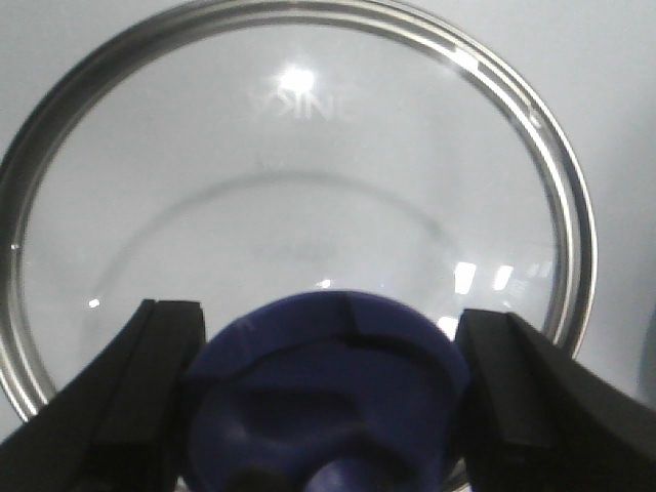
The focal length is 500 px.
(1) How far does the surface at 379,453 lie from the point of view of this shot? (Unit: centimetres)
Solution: 8.8 centimetres
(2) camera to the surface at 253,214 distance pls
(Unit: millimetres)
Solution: 203 millimetres
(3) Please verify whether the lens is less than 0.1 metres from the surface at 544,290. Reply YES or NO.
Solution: NO
